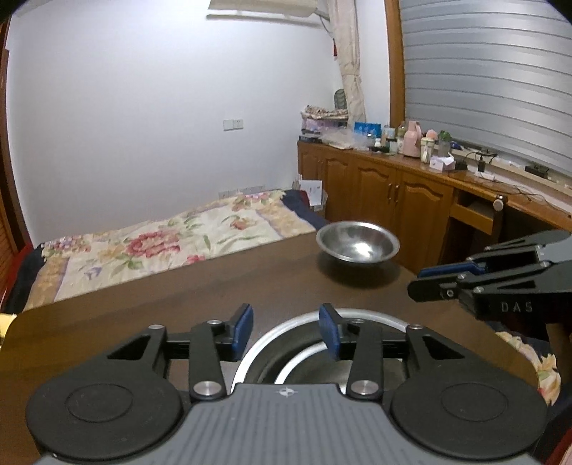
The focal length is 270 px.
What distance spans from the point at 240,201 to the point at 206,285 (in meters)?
1.14

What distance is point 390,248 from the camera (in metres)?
0.40

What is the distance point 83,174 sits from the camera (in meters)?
1.55

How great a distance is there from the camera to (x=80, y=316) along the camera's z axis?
0.986 ft

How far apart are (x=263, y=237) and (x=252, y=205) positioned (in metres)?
0.38

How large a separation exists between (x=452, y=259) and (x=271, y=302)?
136.7 cm

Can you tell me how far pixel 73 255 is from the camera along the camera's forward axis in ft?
3.12

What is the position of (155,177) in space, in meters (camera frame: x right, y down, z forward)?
(-1.063, -0.565, 1.875)

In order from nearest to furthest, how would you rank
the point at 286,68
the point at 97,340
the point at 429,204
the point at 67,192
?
the point at 97,340 → the point at 429,204 → the point at 67,192 → the point at 286,68

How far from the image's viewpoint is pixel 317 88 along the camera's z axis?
2167 millimetres

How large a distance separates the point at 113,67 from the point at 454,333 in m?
2.35

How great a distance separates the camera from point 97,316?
30.5 cm

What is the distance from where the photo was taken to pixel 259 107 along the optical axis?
203.4 cm

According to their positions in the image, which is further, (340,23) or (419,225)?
(340,23)

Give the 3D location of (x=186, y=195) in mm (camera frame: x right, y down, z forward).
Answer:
(-856, -439, 2067)

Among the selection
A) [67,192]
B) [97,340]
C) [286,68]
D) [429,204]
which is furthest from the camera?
[286,68]

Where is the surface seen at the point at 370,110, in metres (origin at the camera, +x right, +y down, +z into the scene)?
(0.670, -1.152, 1.945)

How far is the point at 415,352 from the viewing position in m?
0.08

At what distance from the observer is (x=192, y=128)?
1859mm

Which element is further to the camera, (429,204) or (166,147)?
(166,147)

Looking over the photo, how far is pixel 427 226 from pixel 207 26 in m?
2.18

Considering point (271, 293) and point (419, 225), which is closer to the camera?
point (271, 293)

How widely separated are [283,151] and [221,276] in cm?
212.8
